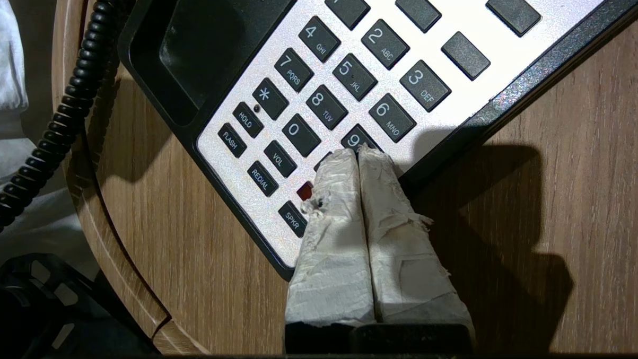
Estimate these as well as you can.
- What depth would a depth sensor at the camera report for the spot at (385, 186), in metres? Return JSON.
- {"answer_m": 0.099}
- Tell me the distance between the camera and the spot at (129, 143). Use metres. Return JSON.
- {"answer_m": 0.219}
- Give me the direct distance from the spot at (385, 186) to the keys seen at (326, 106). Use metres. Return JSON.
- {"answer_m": 0.042}
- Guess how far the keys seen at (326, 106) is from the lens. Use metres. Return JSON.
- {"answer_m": 0.124}
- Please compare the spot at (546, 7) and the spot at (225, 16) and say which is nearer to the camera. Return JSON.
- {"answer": "spot at (546, 7)"}
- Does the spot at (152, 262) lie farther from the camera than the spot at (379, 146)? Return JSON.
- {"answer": true}
